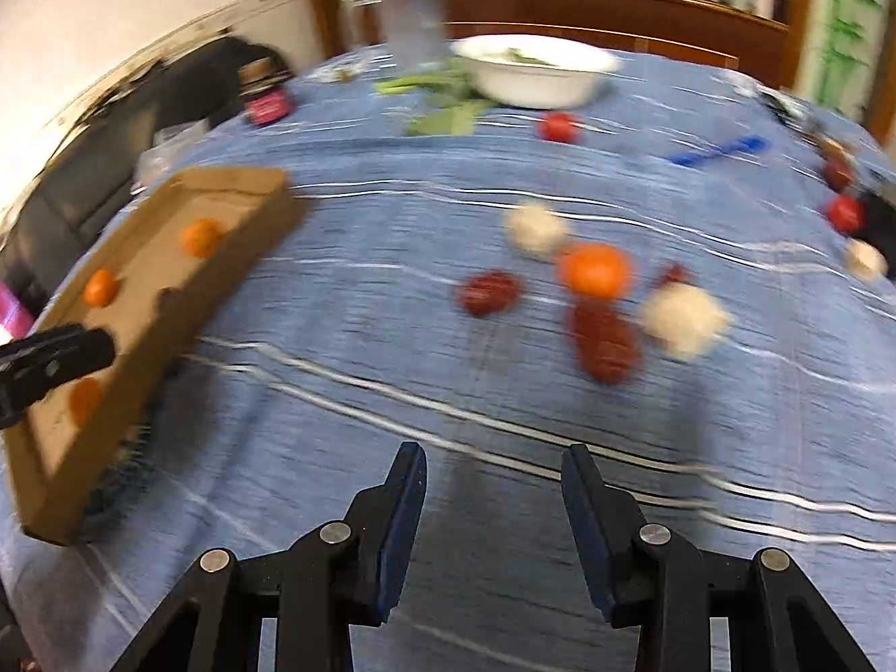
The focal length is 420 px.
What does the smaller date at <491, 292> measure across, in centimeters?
about 2 centimeters
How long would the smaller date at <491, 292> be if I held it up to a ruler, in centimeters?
about 3 centimeters
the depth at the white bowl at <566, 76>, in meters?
about 0.29 meters
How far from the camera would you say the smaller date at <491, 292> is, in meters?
about 0.19 meters
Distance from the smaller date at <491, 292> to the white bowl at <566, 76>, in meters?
about 0.23 meters
